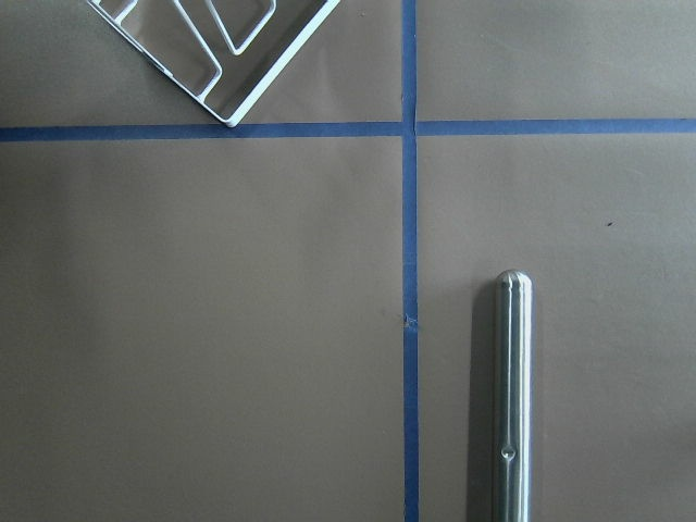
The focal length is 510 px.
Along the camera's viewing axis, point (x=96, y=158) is 35.0 centimeters out.
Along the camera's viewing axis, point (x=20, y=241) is 35.1 centimeters out.
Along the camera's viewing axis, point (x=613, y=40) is 34.4 centimeters out.
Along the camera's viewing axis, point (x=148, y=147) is 35.0 centimeters out.
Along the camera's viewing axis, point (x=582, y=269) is 34.6 centimeters out.
